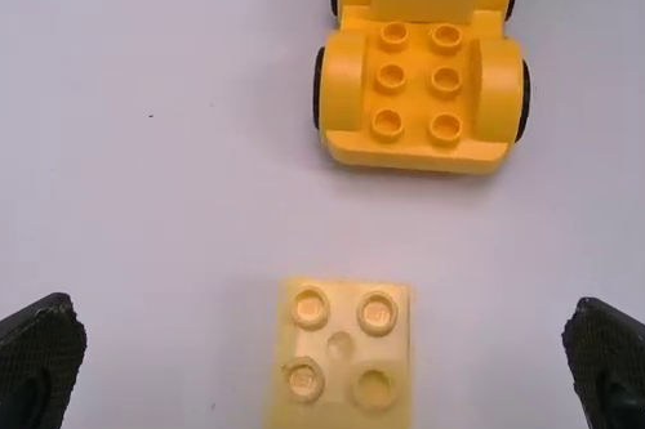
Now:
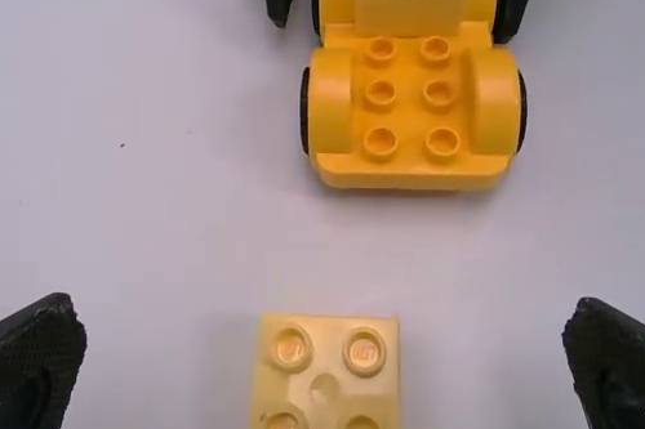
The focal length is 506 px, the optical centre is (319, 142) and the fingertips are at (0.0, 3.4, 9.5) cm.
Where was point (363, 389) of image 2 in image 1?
[376, 347]
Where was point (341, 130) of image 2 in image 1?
[351, 110]
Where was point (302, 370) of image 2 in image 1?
[320, 327]
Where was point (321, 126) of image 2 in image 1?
[332, 105]
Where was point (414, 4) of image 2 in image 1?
out of view
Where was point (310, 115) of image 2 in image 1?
[322, 93]
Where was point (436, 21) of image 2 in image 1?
[449, 9]
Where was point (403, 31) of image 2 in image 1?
[416, 17]
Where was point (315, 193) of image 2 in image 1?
[324, 168]
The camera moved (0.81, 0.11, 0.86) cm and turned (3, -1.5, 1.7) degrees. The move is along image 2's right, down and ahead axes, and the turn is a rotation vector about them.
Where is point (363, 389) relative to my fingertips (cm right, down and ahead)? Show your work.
Same point in image 1: (376, 347)
Lens distortion: small
Without the rotation = (376, 347) rotated by (-3, 1.5, -1.7) degrees = (398, 377)
Disparity in x = 398 − 363 = 35 px
Pixels from centre = 398 − 319 = 79 px
Depth = (focal length × move right − pixels from centre × move ahead) / disparity = (506 × 0.81 − 79 × 0.86) / 35 = (409.86 − 67.94) / 35 = 341.92 / 35 = 9.8 cm
Right of the camera = (x − centre x) × depth / focal length = (363 − 319) × 9.8 / 506 = 0.9 cm
Down from the camera = (y − centre y) × depth / focal length = (389 − 142) × 9.8 / 506 = 4.8 cm
Offset = (right, down, depth) − fingertips = (0.9, 4.8, 9.8) − (0.0, 3.4, 9.5) = (0.9, 1.4, 0.3) cm
Between the fingers? maybe
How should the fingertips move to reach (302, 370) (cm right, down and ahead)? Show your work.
Same point in image 1: (320, 327)
Lens distortion: small
Without the rotation = (320, 327) rotated by (-3, 1.5, -1.7) degrees = (339, 357)
Disparity in x = 339 − 302 = 37 px
Pixels from centre = 339 − 319 = 20 px
Depth = (focal length × move right − pixels from centre × move ahead) / disparity = (506 × 0.81 − 20 × 0.86) / 37 = (409.86 − 17.2) / 37 = 392.66 / 37 = 10.6 cm
Right of the camera = (x − centre x) × depth / focal length = (302 − 319) × 10.6 / 506 = -0.4 cm
Down from the camera = (y − centre y) × depth / focal length = (370 − 142) × 10.6 / 506 = 4.8 cm
Offset = (right, down, depth) − fingertips = (-0.4, 4.8, 10.6) − (0.0, 3.4, 9.5) = (-0.4, 1.4, 1.1) cm
Between the fingers? maybe
